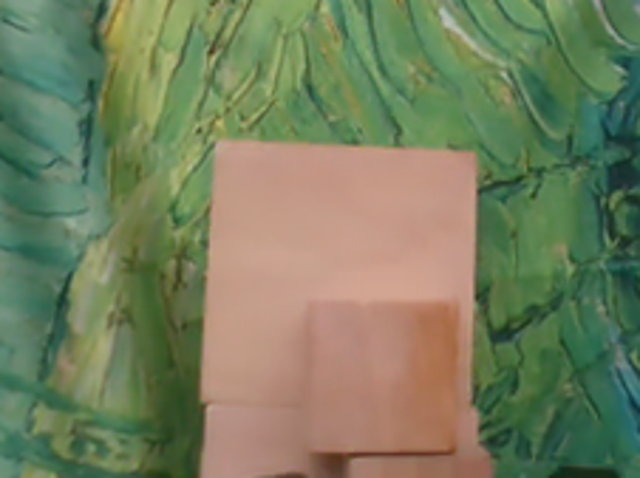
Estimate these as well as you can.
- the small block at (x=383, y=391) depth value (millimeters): 258
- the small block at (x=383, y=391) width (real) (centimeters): 2.9
